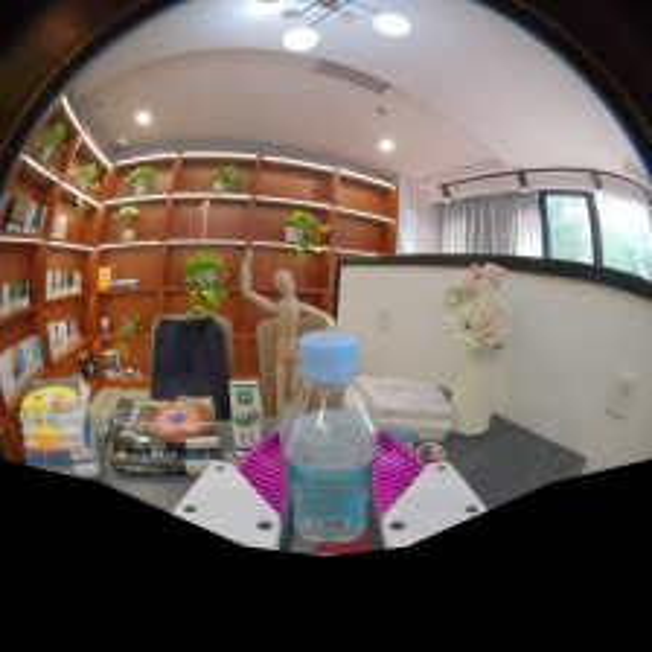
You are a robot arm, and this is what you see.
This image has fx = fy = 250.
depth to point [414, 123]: 57 in.
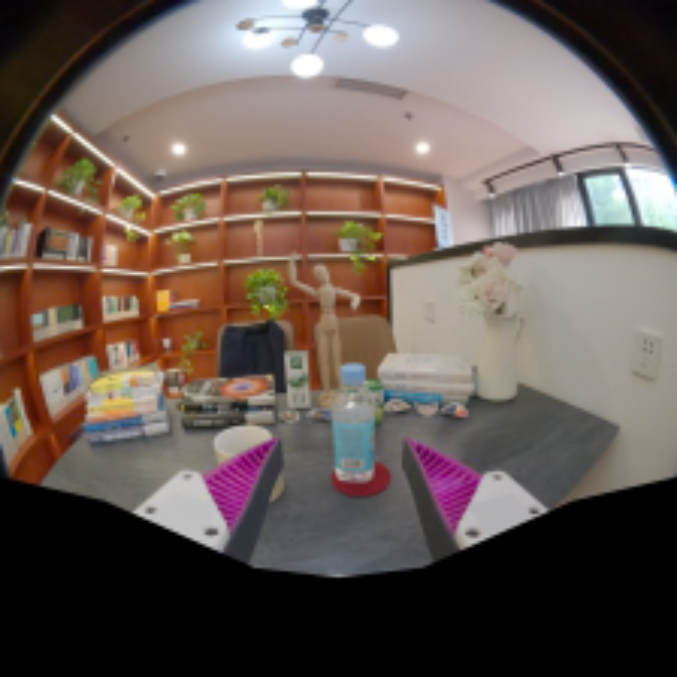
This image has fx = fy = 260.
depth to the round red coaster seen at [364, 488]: 13 in.
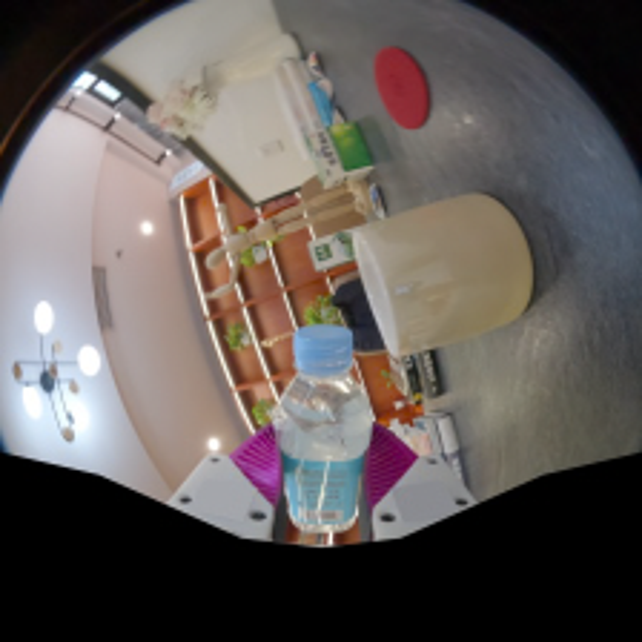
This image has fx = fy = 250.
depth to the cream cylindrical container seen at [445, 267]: 4 in.
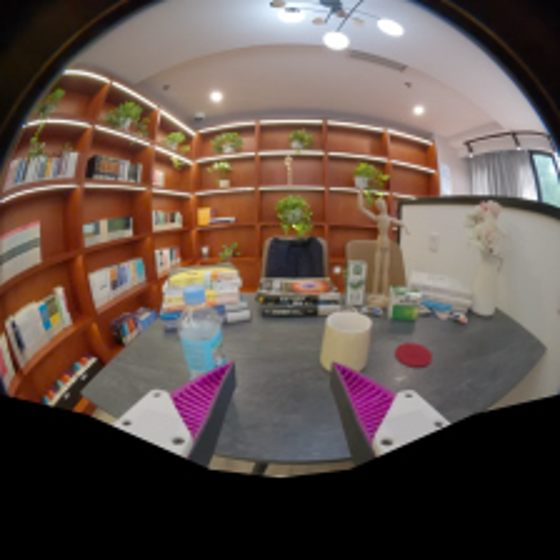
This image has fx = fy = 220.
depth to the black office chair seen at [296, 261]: 48 in.
